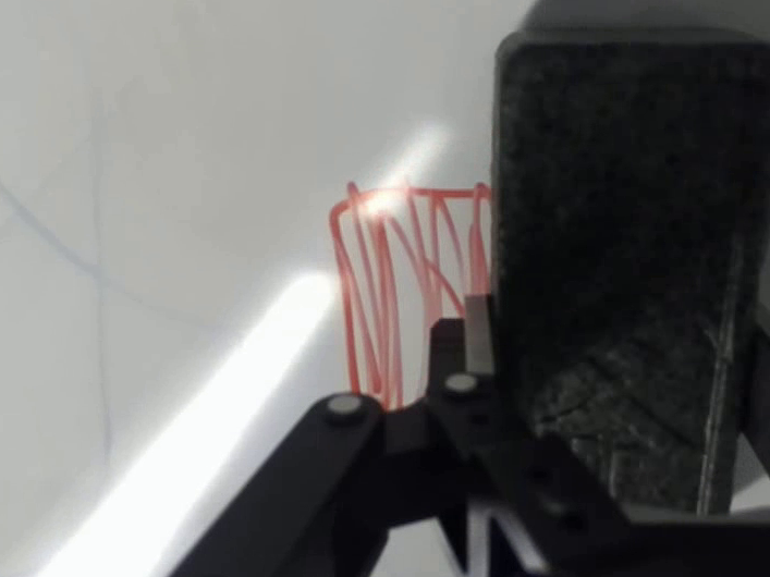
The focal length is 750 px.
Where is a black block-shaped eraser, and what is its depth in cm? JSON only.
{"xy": [643, 174], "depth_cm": 13.3}
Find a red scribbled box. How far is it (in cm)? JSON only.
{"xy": [370, 293], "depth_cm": 18.6}
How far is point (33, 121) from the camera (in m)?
0.179
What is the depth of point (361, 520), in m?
0.110
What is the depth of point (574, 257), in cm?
13.9
